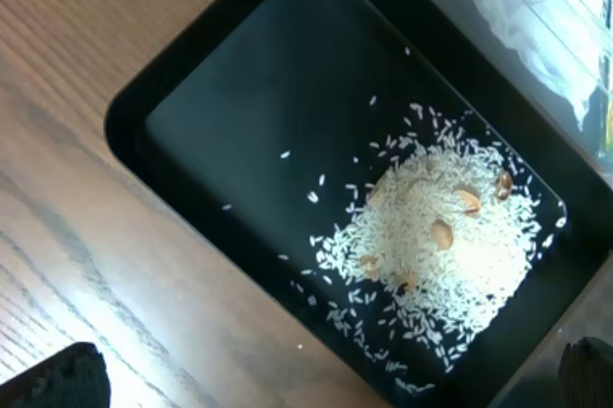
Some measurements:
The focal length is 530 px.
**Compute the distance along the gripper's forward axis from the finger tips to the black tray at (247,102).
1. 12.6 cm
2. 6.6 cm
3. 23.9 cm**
3. 23.9 cm

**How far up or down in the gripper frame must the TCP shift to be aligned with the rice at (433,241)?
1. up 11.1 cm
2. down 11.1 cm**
2. down 11.1 cm

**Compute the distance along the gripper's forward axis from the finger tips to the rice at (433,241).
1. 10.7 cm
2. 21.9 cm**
2. 21.9 cm

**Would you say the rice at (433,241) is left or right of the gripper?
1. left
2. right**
2. right

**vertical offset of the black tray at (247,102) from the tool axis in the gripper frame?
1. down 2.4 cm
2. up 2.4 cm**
1. down 2.4 cm

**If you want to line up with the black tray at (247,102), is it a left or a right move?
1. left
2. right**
1. left

